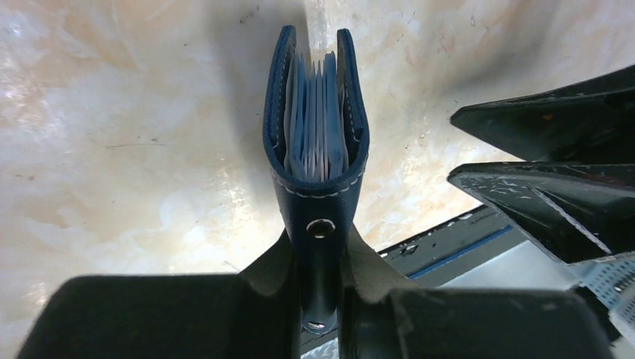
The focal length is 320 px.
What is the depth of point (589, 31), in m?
0.206
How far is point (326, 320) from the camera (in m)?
0.115
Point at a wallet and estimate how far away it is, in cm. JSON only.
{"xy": [316, 138], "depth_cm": 8.0}
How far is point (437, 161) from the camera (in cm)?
22.7
